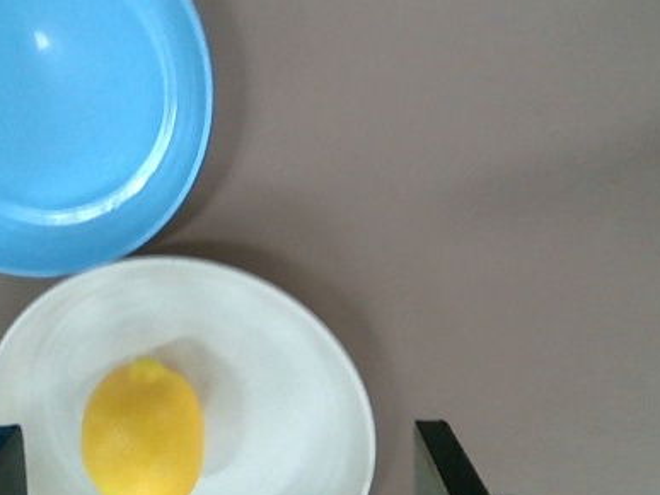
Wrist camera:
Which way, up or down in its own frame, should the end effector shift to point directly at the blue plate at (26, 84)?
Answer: Go up.
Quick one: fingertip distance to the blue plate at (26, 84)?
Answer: Around 0.243 m, I'd say.
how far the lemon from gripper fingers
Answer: 0.176 m, roughly.
